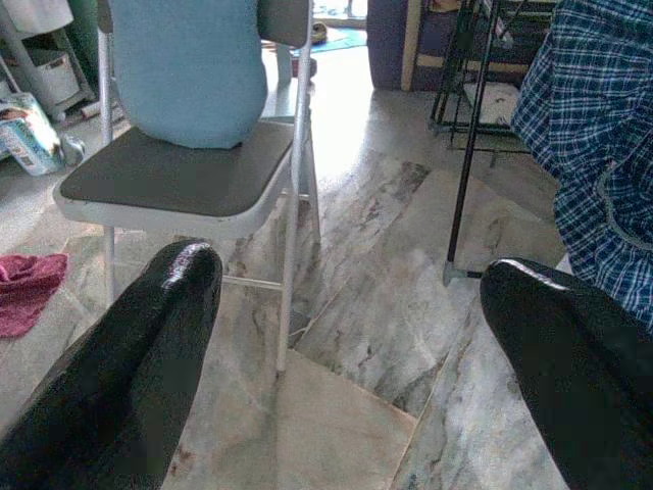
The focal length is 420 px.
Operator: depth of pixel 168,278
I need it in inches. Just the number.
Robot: 3.1
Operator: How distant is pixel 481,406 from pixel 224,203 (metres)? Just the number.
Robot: 0.636
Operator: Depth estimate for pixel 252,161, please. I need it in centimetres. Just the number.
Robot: 77.0
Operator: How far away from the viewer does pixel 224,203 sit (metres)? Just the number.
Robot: 0.676
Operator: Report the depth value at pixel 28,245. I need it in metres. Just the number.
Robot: 1.151
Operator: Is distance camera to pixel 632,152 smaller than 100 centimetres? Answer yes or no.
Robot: yes
